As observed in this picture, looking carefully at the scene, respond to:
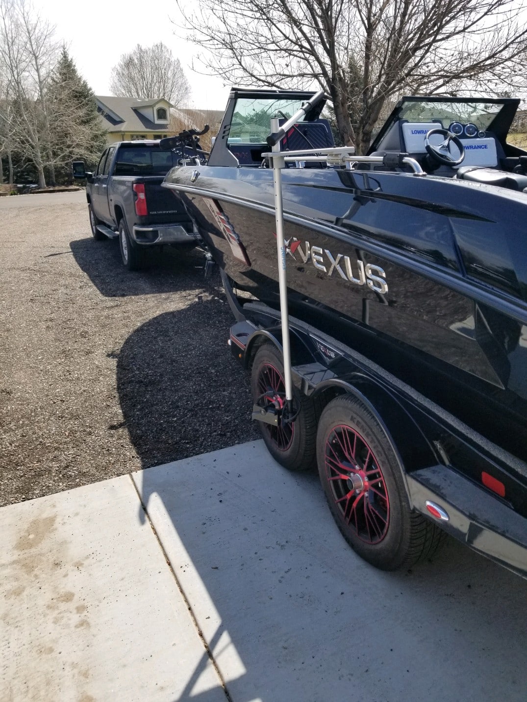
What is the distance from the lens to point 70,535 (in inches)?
114

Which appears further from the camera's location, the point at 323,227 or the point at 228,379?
the point at 228,379

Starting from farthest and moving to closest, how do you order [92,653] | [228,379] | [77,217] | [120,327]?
1. [77,217]
2. [120,327]
3. [228,379]
4. [92,653]

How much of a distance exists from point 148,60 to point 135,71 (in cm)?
197

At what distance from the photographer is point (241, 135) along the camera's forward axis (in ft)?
17.4

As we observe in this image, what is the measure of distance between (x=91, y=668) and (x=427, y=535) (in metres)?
1.45

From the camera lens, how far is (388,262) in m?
2.26

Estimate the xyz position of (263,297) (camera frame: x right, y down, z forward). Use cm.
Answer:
(0, -38, 390)

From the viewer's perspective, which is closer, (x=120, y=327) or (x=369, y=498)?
(x=369, y=498)

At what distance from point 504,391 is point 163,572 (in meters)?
1.75

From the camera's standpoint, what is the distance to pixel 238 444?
372 cm

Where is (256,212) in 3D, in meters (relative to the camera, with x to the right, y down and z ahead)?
(-0.04, -0.84, 3.36)

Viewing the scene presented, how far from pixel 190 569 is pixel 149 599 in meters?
0.24

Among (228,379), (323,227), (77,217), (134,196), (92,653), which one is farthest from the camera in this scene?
(77,217)

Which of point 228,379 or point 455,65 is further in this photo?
point 455,65

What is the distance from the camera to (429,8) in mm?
6855

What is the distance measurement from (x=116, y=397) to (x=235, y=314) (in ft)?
3.78

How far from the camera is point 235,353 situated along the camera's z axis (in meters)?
3.95

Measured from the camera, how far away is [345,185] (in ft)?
8.54

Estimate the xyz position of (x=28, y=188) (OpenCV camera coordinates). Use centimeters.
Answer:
(-1415, -976, 3331)

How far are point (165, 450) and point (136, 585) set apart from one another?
118 cm

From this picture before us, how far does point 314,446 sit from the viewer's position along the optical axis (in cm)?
311

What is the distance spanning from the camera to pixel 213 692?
2053mm
